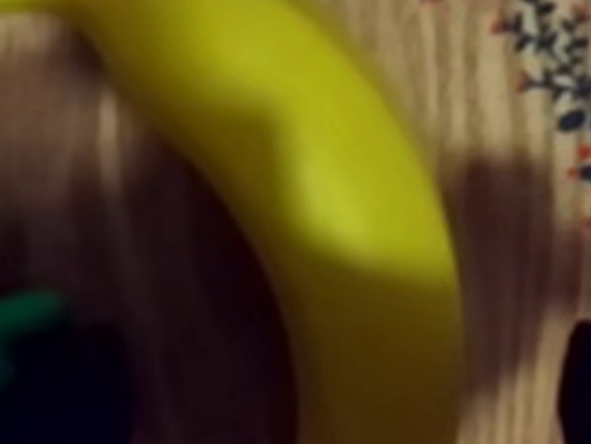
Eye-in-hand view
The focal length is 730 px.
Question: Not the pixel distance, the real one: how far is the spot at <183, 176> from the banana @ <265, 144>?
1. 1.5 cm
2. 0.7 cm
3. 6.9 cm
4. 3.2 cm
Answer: 4. 3.2 cm

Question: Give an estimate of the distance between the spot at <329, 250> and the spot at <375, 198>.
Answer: 1.1 cm

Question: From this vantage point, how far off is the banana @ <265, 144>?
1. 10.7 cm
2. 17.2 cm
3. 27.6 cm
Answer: 1. 10.7 cm

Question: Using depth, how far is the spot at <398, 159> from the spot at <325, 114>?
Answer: 1.4 cm

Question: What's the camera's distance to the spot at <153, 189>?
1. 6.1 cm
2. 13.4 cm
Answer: 2. 13.4 cm

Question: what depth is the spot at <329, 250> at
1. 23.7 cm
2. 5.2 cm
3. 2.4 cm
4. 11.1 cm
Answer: 4. 11.1 cm

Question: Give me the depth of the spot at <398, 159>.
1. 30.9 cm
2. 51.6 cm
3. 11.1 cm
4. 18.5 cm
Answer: 3. 11.1 cm

